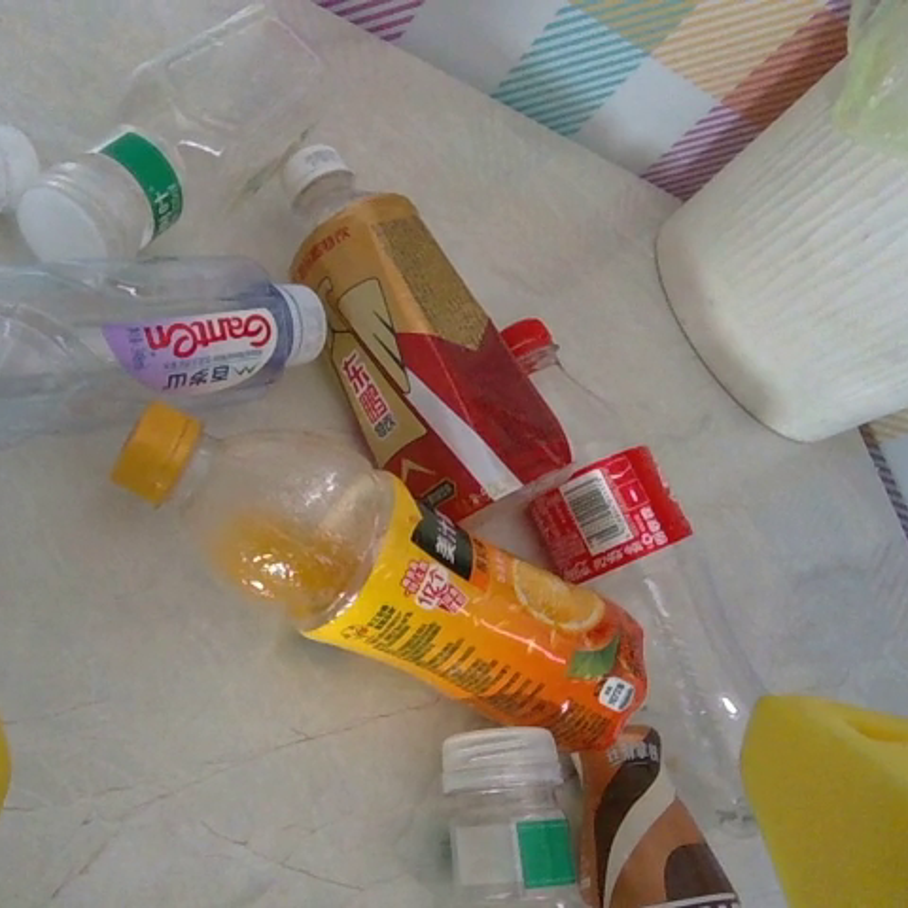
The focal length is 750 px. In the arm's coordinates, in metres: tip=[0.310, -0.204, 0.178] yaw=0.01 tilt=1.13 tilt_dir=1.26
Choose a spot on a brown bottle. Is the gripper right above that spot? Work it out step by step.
Brown bottle: pixel (647, 861)
Going straight down, the gripper lands at: (55, 850)
Offset right in the picture ≈ 0.187 m
Offset up in the picture ≈ 0.000 m
Picture right, in the arm's axes = (cos(yaw), sin(yaw)) = (cos(0.01), sin(0.01)) = (1.000, 0.010)
Picture up, in the arm's axes = (-sin(yaw), cos(yaw)) = (-0.010, 1.000)
Move = offset right × picture right + offset up × picture up = 0.187 × (1.000, 0.010) + 0.000 × (-0.010, 1.000) = (0.187, 0.002) m
New position = tip + move = (0.310, -0.204) + (0.187, 0.002) = (0.497, -0.202) m
Distance to move = √(0.187² + 0.002²) = 0.187 m
Lined up (within 0.02 m)? 0.187 ≥ 0.02, so no
